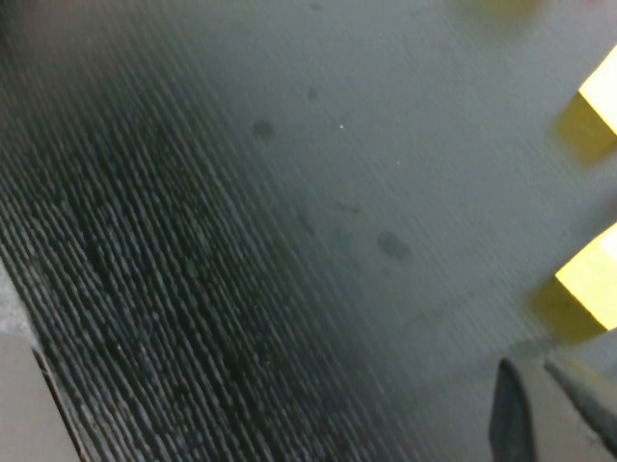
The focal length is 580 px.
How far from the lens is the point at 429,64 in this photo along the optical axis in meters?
0.342

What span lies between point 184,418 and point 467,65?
254mm

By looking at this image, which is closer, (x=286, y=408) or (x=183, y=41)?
(x=286, y=408)

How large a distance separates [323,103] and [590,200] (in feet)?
0.506

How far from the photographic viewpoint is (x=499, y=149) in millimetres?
323

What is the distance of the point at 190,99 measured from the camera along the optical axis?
11.83 inches

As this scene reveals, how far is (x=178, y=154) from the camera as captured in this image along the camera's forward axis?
28.5 cm

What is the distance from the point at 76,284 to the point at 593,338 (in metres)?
0.240

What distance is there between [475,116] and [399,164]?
0.198 feet

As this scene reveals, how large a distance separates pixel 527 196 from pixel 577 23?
149 millimetres

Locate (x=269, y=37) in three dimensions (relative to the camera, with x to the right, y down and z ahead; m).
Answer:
(-0.018, -0.113, 0.329)

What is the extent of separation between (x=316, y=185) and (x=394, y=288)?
64 mm

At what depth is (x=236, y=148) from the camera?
29.3 centimetres

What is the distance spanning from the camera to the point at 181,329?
24.8 centimetres

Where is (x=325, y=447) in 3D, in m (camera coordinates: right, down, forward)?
(0.010, 0.086, 0.239)

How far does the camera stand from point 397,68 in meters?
0.337

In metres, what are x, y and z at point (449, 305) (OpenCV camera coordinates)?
(0.070, 0.032, 0.276)

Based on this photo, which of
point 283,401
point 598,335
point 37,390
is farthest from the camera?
point 598,335

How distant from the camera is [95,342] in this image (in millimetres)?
240

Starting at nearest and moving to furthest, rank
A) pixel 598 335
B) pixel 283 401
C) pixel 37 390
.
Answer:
1. pixel 283 401
2. pixel 37 390
3. pixel 598 335

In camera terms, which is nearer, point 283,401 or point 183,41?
point 283,401

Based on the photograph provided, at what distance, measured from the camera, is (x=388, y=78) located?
0.332 m
